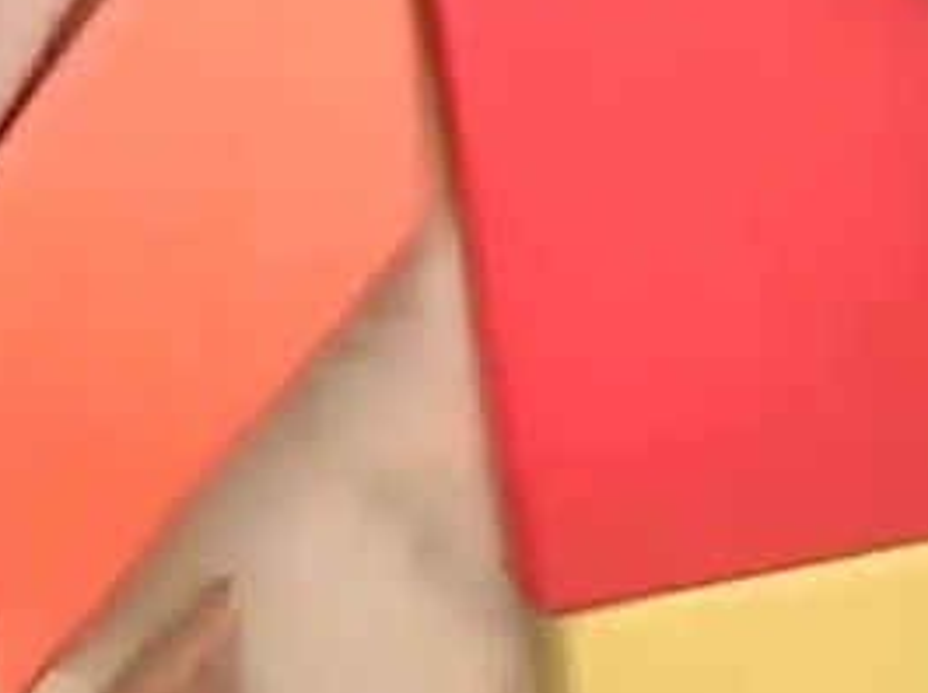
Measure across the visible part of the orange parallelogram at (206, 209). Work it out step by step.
Actual size ≈ 2.6 cm
Endpoints: (35, 91), (352, 310)
Apparent size = √((352 - 35)² + (310 - 91)²) = 385 px
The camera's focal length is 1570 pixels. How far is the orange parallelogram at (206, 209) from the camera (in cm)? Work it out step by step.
Distance from the camera = focal length × actual size / apparent size = 1570 × 2.6 / 385 = 10.6 cm
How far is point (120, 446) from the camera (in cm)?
11.1
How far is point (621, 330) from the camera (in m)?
0.109
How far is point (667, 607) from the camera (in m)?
0.118
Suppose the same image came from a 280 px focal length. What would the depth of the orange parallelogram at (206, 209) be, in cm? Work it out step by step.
Distance from the camera = focal length × actual size / apparent size = 280 × 2.6 / 385 = 1.9 cm
